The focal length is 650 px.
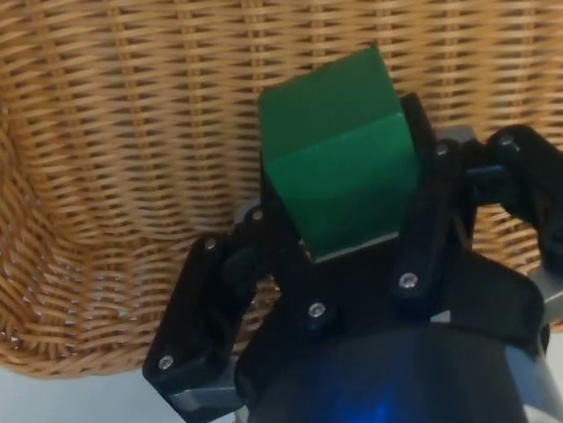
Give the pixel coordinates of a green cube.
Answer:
(341, 164)

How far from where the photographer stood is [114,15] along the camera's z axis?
241mm

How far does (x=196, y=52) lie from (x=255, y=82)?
0.03 m

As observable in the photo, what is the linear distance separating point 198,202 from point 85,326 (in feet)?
0.24

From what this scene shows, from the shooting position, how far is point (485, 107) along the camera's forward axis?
0.27 metres

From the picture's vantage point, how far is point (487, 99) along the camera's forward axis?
0.27 meters

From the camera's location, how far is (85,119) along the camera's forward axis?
266 millimetres

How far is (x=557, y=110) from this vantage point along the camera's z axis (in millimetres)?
276

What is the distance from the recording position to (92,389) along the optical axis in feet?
1.28

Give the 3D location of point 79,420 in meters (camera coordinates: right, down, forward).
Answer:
(-0.128, 0.133, 0.410)

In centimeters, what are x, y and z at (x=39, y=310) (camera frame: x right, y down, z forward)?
(-10.6, 4.4, 28.4)

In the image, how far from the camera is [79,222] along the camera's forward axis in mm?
297

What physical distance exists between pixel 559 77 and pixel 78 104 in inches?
7.54

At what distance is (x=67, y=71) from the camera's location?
0.25 m

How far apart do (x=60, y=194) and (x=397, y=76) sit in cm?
15.2

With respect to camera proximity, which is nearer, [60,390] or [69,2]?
[69,2]

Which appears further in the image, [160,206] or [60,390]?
[60,390]
